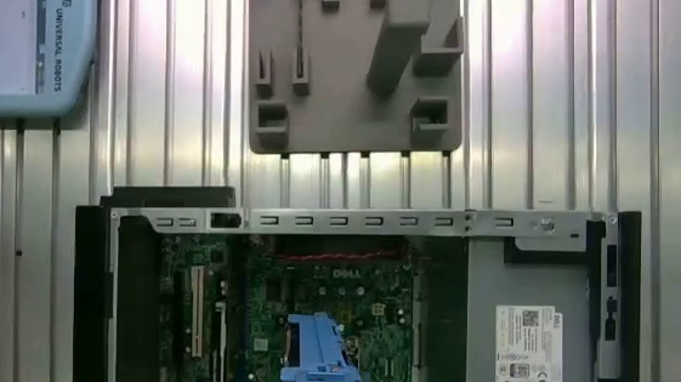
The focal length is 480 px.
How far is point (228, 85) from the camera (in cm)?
48.9
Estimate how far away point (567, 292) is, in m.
0.312
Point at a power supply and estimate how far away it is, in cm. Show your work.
Position in the image: (528, 345)
Edges: (467, 343), (592, 347)
Apparent size = √((592 − 467)² + (347 − 343)²) = 125 px
True size ≈ 8.0 cm
Distance = focal length × true size / apparent size = 480 × 8.0 / 125 = 30.7 cm
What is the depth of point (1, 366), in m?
0.502
